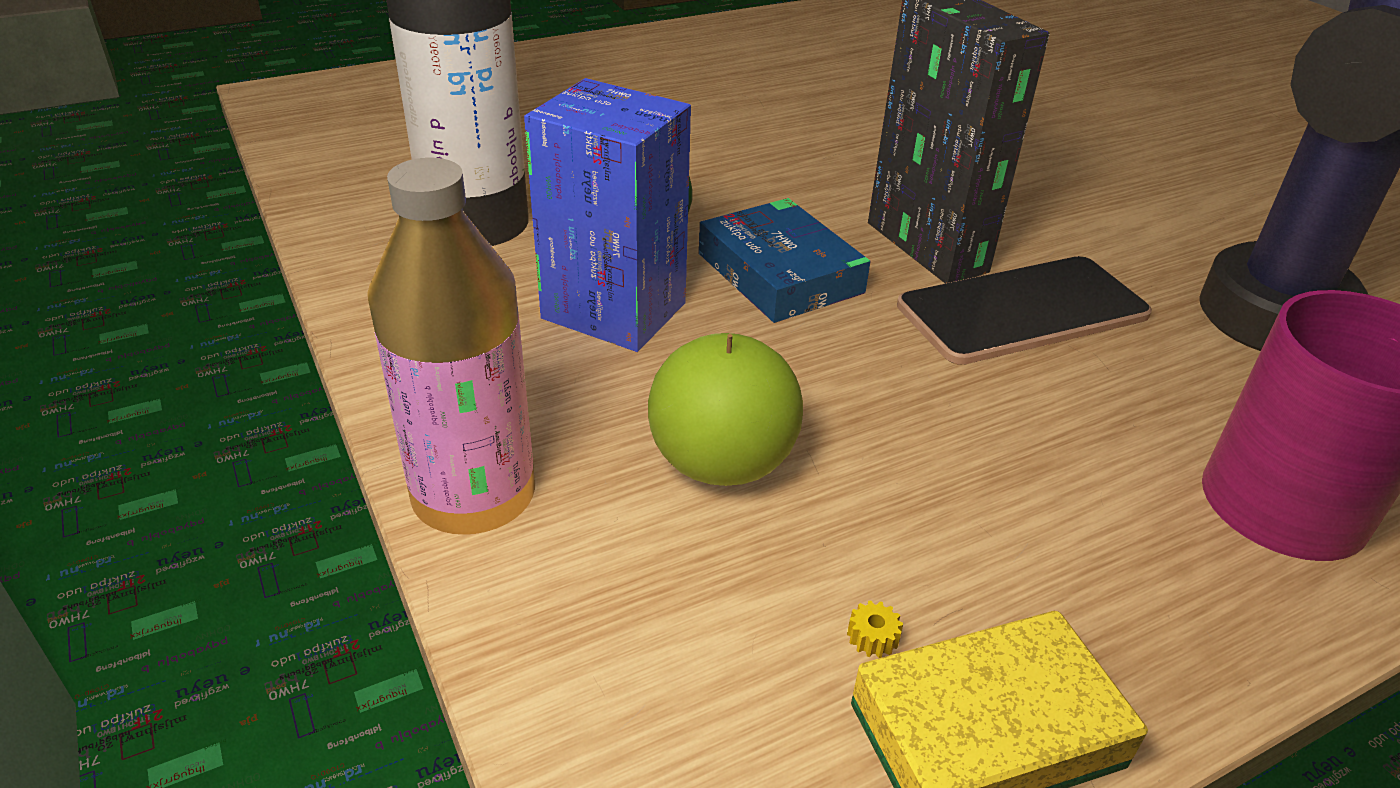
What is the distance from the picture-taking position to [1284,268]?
629mm

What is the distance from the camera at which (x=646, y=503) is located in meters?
0.526

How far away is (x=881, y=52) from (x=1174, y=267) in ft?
1.393

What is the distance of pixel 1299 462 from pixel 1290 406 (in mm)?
28

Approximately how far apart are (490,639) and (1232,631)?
342 mm

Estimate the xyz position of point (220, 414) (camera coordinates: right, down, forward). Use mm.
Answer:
(-793, 34, 1685)

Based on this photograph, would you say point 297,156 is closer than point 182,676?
Yes

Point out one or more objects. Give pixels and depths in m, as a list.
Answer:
- box (610,209): 0.571 m

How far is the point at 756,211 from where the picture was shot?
28.02 inches

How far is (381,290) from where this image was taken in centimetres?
43.1

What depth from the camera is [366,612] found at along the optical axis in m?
1.381

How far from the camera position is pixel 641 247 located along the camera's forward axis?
22.94 inches

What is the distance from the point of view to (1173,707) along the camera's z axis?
17.36 inches

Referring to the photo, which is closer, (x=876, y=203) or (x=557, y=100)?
(x=557, y=100)

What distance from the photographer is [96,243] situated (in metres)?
2.079

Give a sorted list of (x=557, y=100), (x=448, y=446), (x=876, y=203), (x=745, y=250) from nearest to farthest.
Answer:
1. (x=448, y=446)
2. (x=557, y=100)
3. (x=745, y=250)
4. (x=876, y=203)

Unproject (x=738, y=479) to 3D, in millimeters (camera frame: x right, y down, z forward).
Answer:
(19, 43, 510)

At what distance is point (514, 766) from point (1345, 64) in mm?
554
